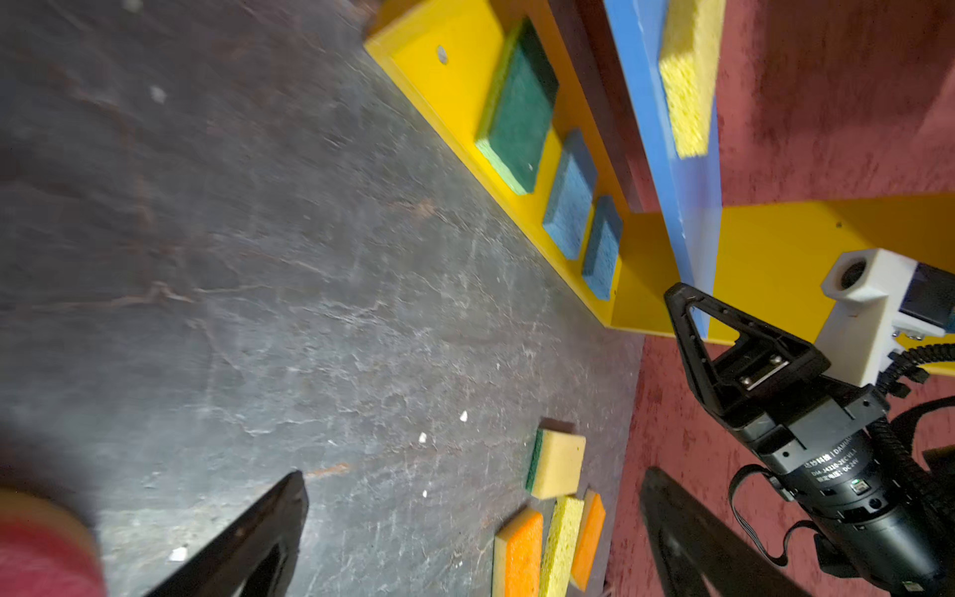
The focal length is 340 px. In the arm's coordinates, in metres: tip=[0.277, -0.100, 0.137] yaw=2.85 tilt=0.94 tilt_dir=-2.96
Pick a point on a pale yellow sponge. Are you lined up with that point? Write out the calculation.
Pale yellow sponge: pixel (688, 81)
Where the gripper would land if lowered vertically: (276, 386)
Error right in the image ≈ 0.150 m
Error up in the image ≈ 0.150 m
Image right, in the arm's axes = (cos(yaw), sin(yaw)) = (cos(2.85), sin(2.85)) = (-0.958, 0.287)
Image up, in the arm's axes = (-sin(yaw), cos(yaw)) = (-0.287, -0.958)
Move = error right × image right + error up × image up = 0.150 × (-0.958, 0.287) + 0.150 × (-0.287, -0.958) = (-0.187, -0.101) m
New position = tip + move = (0.277, -0.100) + (-0.187, -0.101) = (0.090, -0.201) m
Length of the move = √((-0.187)² + (-0.101)²) = 0.213 m
Lined up (within 0.02 m)? 0.213 ≥ 0.02, so no
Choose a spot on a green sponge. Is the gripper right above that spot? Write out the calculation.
Green sponge: pixel (519, 108)
Where the gripper would land if lowered vertically: (276, 386)
Error right in the image ≈ 0.179 m
Error up in the image ≈ 0.177 m
Image right, in the arm's axes = (cos(yaw), sin(yaw)) = (cos(2.85), sin(2.85)) = (-0.958, 0.287)
Image up, in the arm's axes = (-sin(yaw), cos(yaw)) = (-0.287, -0.958)
Move = error right × image right + error up × image up = 0.179 × (-0.958, 0.287) + 0.177 × (-0.287, -0.958) = (-0.222, -0.118) m
New position = tip + move = (0.277, -0.100) + (-0.222, -0.118) = (0.055, -0.218) m
Length of the move = √((-0.222)² + (-0.118)²) = 0.251 m
Lined up (within 0.02 m)? 0.251 ≥ 0.02, so no
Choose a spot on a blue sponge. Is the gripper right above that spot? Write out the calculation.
Blue sponge: pixel (572, 193)
Where the gripper would land if lowered vertically: (276, 386)
Error right in the image ≈ 0.299 m
Error up in the image ≈ 0.131 m
Image right, in the arm's axes = (cos(yaw), sin(yaw)) = (cos(2.85), sin(2.85)) = (-0.958, 0.287)
Image up, in the arm's axes = (-sin(yaw), cos(yaw)) = (-0.287, -0.958)
Move = error right × image right + error up × image up = 0.299 × (-0.958, 0.287) + 0.131 × (-0.287, -0.958) = (-0.324, -0.040) m
New position = tip + move = (0.277, -0.100) + (-0.324, -0.040) = (-0.047, -0.140) m
Length of the move = √((-0.324)² + (-0.040)²) = 0.326 m
Lined up (within 0.02 m)? 0.326 ≥ 0.02, so no
